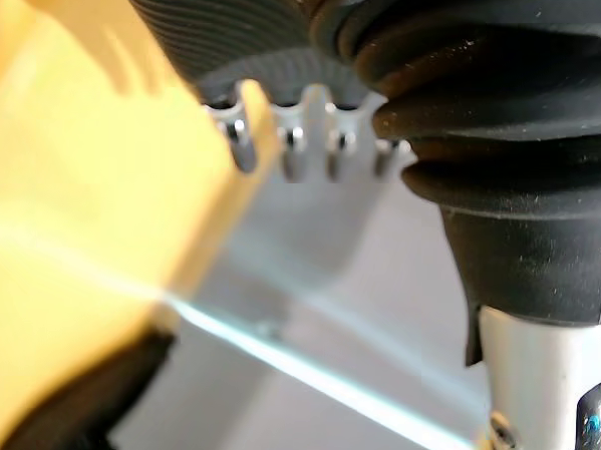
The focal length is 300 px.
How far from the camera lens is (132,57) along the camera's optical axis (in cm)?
15.8

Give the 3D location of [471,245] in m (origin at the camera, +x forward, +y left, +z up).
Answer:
(0.069, -0.039, -0.005)

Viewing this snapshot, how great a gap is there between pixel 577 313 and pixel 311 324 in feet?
1.938

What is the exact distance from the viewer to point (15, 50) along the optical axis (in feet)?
0.370

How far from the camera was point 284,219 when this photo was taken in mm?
626

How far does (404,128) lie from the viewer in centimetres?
6.2

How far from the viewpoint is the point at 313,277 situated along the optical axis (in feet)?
2.023

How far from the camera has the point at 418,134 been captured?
62 millimetres

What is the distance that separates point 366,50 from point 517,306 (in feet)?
0.217

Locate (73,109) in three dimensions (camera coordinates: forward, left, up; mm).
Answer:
(143, 104, 53)

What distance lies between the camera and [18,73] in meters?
0.116

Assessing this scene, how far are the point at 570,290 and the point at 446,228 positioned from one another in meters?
0.027

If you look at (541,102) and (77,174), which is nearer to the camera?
(541,102)

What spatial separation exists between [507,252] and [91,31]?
0.567ft

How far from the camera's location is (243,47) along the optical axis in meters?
0.078

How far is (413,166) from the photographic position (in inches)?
2.78

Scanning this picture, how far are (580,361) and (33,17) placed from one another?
200 millimetres

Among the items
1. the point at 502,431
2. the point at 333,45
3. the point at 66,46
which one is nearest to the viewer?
the point at 333,45

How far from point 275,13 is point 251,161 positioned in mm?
75

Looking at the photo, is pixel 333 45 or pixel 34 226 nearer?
pixel 333 45

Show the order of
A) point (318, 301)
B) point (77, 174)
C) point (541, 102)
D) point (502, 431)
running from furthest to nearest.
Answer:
point (318, 301)
point (77, 174)
point (502, 431)
point (541, 102)

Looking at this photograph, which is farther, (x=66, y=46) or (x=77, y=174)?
(x=77, y=174)

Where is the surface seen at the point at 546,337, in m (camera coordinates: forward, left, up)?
(0.070, -0.058, -0.026)
